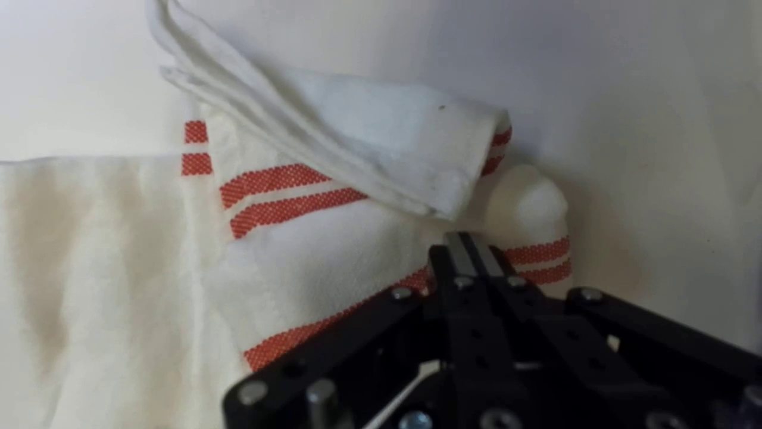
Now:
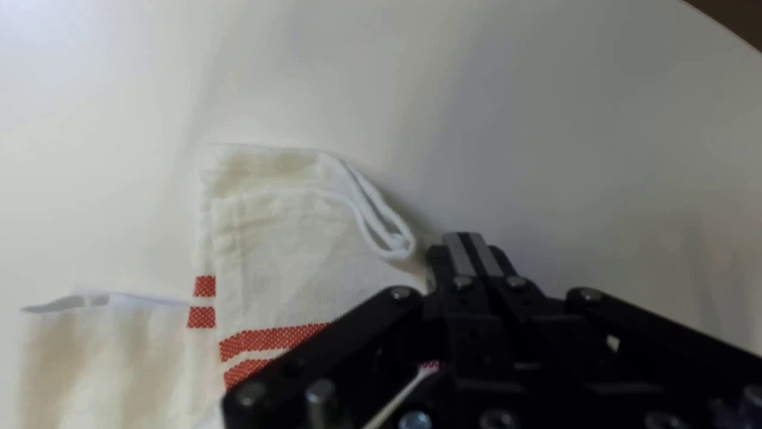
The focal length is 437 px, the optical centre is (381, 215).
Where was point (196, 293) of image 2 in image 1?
[187, 140]
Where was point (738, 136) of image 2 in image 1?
out of view
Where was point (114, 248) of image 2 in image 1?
[84, 96]
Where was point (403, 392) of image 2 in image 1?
on the gripper
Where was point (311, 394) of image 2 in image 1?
on the gripper
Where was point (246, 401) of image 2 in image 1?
on the gripper
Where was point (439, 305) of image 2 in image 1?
on the gripper
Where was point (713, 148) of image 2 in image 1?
out of view
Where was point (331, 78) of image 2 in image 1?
out of view
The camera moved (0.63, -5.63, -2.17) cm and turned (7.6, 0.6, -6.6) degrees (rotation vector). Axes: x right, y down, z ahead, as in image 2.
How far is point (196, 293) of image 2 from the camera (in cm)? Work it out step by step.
Match in image 1: (187, 140)
Lens distortion: small
Without the rotation = (187, 140) rotated by (-7.6, -0.6, 6.6) degrees = (191, 177)
Disparity in y = 177 − 293 = -116 px
Pixels from centre = 177 − 215 = -38 px
Depth = (focal length × move down − pixels from centre × move ahead) ÷ disparity = (437 × (-5.63) − (-38) × (-2.17)) ÷ (-116) = (-2460.31 − 82.46) ÷ (-116) = -2542.77 ÷ (-116) = 21.9 cm
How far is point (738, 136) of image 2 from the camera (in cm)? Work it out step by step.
Match in image 1: out of view, so can't triangulate
Estimated depth ≈ 23.0 cm
